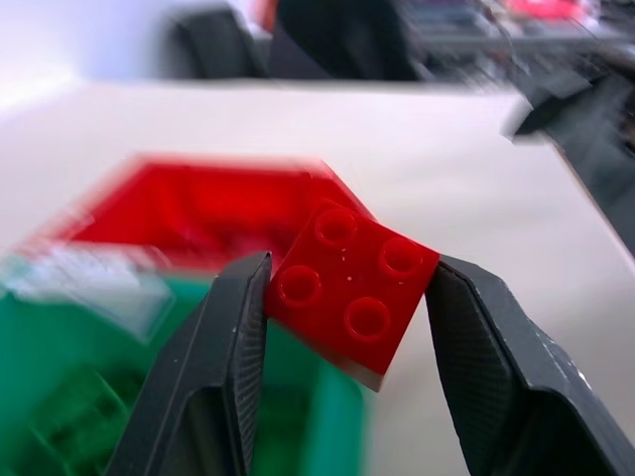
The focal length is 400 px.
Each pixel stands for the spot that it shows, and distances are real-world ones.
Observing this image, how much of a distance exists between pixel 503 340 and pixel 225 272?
5.5cm

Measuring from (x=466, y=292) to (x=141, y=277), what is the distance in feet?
0.523

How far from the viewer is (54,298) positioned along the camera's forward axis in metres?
0.186

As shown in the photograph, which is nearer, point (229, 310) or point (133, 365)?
point (229, 310)

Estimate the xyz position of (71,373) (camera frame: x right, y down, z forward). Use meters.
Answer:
(-0.123, 0.068, 0.196)

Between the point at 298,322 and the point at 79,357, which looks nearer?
the point at 298,322

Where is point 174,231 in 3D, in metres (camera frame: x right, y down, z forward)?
(-0.108, -0.005, 0.300)

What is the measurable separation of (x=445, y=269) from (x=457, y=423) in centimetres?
3.2

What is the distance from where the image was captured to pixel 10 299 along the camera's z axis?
0.569ft

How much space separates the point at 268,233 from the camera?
0.977ft

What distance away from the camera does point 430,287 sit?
0.313ft

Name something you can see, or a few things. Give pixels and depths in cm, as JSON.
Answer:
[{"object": "red block", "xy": [352, 290], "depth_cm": 9.0}]

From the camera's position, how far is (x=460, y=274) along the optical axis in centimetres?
8.2

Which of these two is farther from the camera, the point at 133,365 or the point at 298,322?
the point at 133,365

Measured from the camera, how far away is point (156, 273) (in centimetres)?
18.9

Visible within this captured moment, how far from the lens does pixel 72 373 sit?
196 millimetres

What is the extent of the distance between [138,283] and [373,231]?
0.135 metres

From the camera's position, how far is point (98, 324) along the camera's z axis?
0.631 feet
